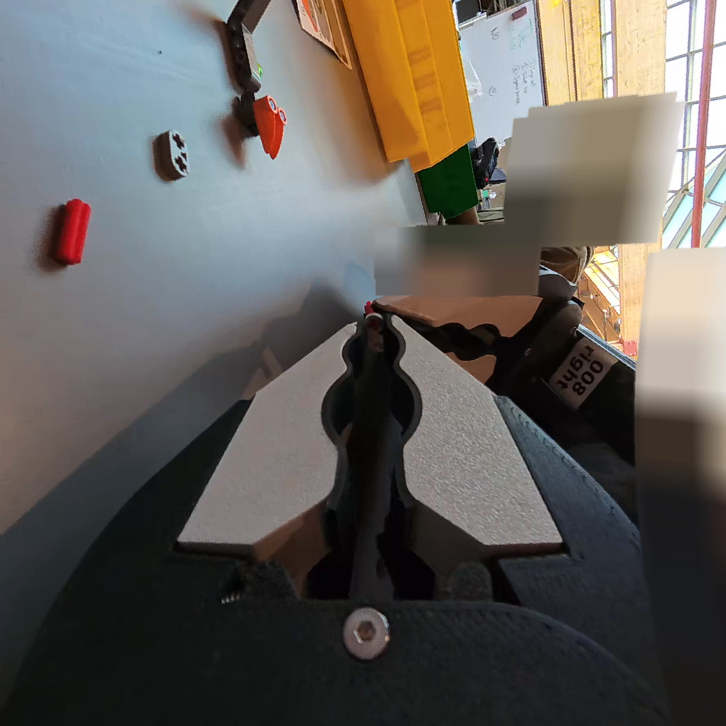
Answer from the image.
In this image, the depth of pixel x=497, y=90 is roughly 3249 millimetres.
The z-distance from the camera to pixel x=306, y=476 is 76 millimetres.
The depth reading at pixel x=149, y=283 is 115 millimetres.
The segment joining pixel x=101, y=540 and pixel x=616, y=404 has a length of 242 millimetres.
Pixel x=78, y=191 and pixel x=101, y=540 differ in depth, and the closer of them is pixel x=101, y=540.
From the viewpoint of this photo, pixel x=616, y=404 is 220 millimetres away.
